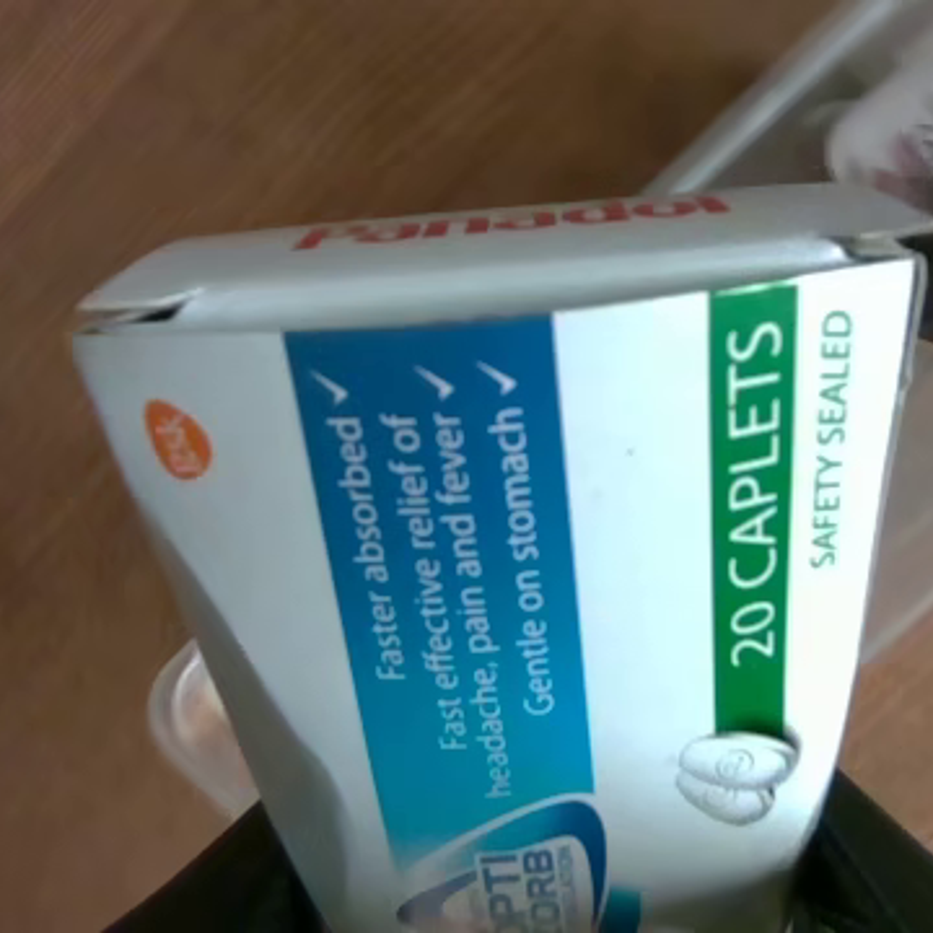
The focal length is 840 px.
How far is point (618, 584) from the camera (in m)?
0.057
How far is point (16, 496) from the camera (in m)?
0.323
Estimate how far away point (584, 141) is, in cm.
30.7
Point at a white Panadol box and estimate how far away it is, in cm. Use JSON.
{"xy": [498, 431], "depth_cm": 5.2}
